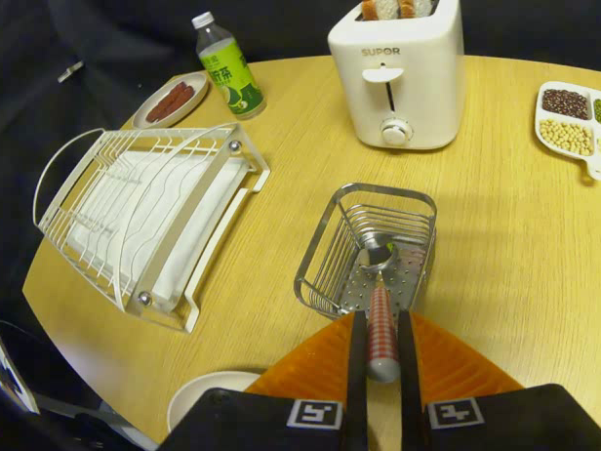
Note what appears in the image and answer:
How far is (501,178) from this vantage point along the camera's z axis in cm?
26.5

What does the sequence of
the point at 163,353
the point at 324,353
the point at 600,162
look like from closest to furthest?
the point at 324,353
the point at 600,162
the point at 163,353

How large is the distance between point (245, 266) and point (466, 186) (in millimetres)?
242

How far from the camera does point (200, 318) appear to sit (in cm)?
31.5

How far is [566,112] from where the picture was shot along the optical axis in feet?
0.83

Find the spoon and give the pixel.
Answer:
(380, 298)

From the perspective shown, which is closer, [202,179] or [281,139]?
[202,179]

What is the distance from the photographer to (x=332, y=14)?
1.706 feet

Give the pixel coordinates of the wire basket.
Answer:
[366, 250]

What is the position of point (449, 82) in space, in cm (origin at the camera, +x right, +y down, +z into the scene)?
(13.4, -15.4, 24.8)

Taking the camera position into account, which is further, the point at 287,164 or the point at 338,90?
the point at 338,90

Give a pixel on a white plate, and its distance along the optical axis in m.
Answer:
(186, 400), 0.241 m

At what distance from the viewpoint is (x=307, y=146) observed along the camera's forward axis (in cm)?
39.9

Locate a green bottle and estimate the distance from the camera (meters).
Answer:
(229,69), 0.414 meters

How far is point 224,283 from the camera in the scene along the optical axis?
328mm

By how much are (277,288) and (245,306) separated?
4.0 cm

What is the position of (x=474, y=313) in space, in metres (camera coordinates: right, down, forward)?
(0.130, 0.084, 0.214)

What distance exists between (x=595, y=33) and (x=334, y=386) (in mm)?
753

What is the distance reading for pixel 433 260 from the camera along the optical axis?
251 millimetres

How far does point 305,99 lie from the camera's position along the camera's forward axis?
469 millimetres

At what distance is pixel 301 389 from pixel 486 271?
8.09 inches

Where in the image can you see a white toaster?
(398, 73)

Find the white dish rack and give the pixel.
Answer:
(151, 214)
